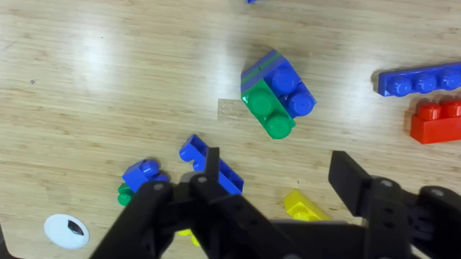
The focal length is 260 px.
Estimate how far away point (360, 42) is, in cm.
38.1
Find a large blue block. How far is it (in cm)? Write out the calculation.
Pixel: (141, 173)
Edges: (124, 181), (158, 169)
Size in the image = √((158 - 124)² + (181 - 169)²) = 36 px
Actual size ≈ 6.2 cm
Depth = focal length · actual size / size in the image = 260 · 6.2 / 36 = 44.8 cm
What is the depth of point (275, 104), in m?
0.281
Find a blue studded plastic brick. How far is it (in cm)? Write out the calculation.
Pixel: (421, 80)
Edges: (418, 68), (421, 93)
Size in the image = √((421 - 418)² + (93 - 68)²) = 25 px
Actual size ≈ 3.6 cm
Depth = focal length · actual size / size in the image = 260 · 3.6 / 25 = 37.4 cm
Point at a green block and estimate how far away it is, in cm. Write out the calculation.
Pixel: (260, 100)
Edges: (251, 87), (286, 136)
Size in the image = √((286 - 251)² + (136 - 87)²) = 60 px
Actual size ≈ 6.4 cm
Depth = focal length · actual size / size in the image = 260 · 6.4 / 60 = 27.7 cm
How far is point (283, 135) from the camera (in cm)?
28.3
